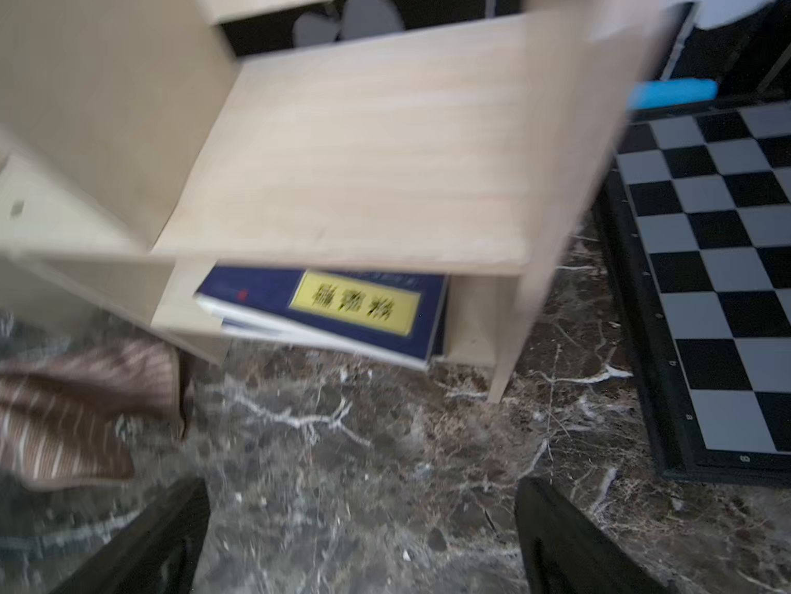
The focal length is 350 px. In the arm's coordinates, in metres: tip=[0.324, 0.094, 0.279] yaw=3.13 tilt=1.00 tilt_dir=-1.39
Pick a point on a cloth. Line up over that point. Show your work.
Cloth: at (63, 419)
Going straight down, the gripper lands at: (437, 499)
Gap right in the image ≈ -0.301 m
Gap up in the image ≈ 0.052 m
Image right, in the arm's axes = (cos(yaw), sin(yaw)) = (cos(3.13), sin(3.13)) = (-1.000, 0.012)
Image up, in the arm's axes = (-sin(yaw), cos(yaw)) = (-0.012, -1.000)
Move = gap right * image right + gap up * image up = -0.301 * (-1.000, 0.012) + 0.052 * (-0.012, -1.000) = (0.300, -0.056) m
Target = tip + move = (0.324, 0.094) + (0.300, -0.056) = (0.624, 0.038) m
Length of the move = sqrt(0.300^2 + (-0.056)^2) = 0.305 m
Lined up to begin with (within 0.02 m)? 0.305 >= 0.02, so no
